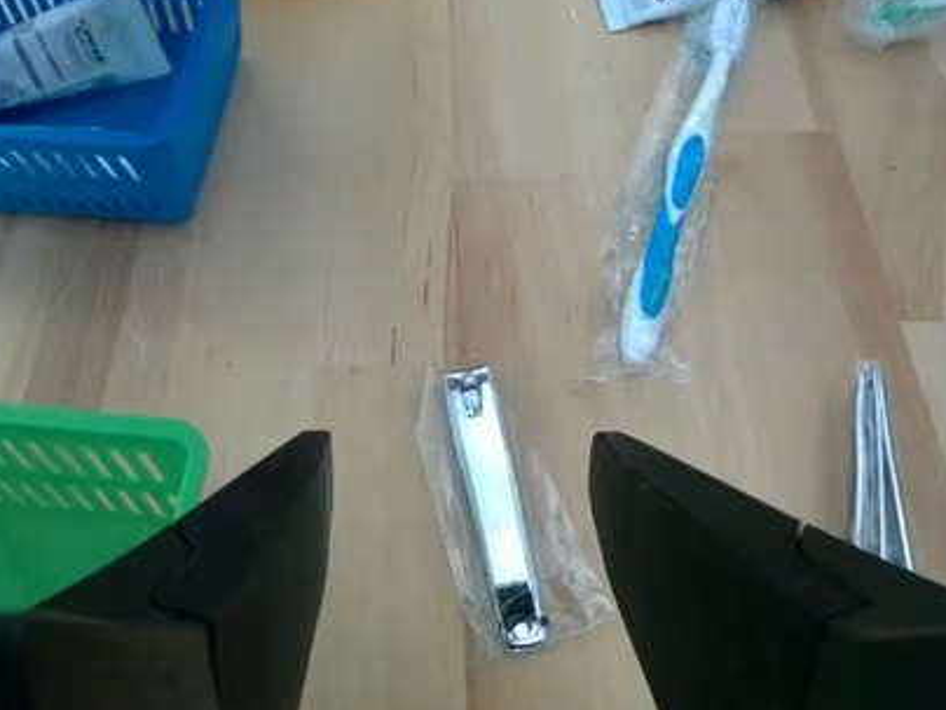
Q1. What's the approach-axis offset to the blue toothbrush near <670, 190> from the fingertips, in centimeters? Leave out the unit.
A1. 15.9

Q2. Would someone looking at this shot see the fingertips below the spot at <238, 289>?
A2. yes

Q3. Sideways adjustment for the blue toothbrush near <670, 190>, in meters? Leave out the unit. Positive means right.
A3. +0.081

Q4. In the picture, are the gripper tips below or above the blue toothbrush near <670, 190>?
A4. below

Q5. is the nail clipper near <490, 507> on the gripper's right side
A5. yes

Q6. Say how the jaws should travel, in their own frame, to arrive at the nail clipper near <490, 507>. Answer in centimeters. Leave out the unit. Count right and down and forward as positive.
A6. +1.5, +5.9, +8.4

